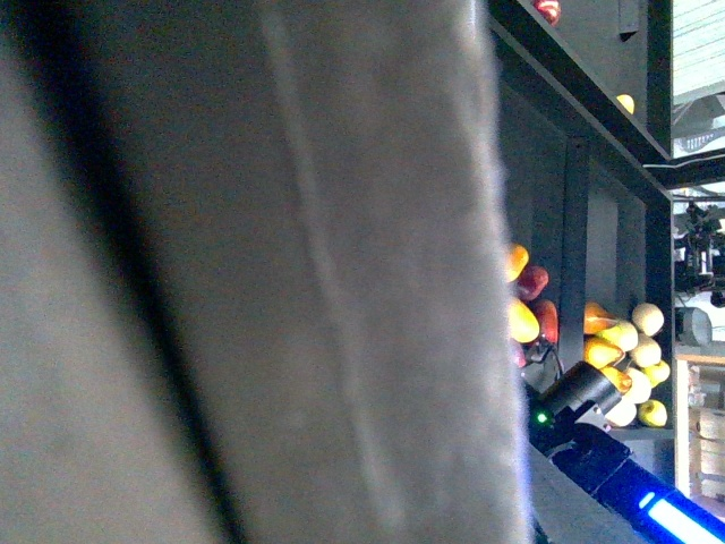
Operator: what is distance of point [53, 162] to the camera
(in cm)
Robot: 8.1 centimetres.
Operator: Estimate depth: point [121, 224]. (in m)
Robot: 0.087 metres.
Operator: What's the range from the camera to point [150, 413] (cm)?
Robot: 8.6 centimetres.
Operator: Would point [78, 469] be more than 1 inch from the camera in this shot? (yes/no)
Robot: Yes.
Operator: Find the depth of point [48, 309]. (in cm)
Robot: 7.7 centimetres.
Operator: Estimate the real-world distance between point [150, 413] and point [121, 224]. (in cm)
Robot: 3.7 centimetres.
